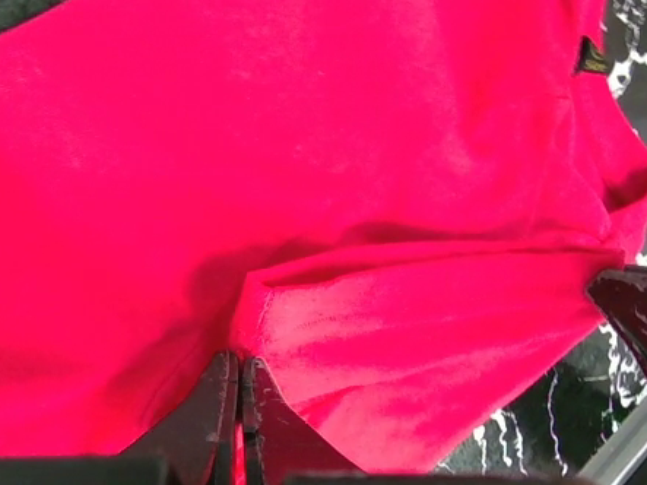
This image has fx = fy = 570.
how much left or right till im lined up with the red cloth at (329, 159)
1.0 in to the right.
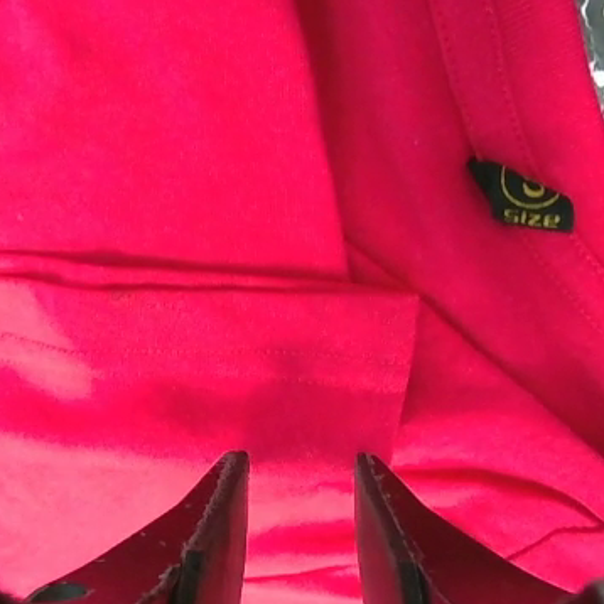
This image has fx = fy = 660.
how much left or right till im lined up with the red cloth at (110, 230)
1.7 in to the left.
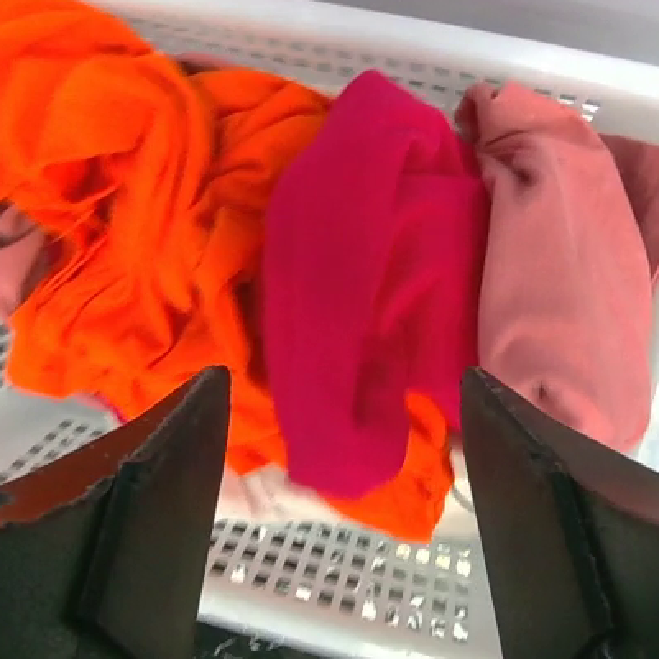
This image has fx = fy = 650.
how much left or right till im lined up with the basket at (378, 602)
0.6 in to the right.
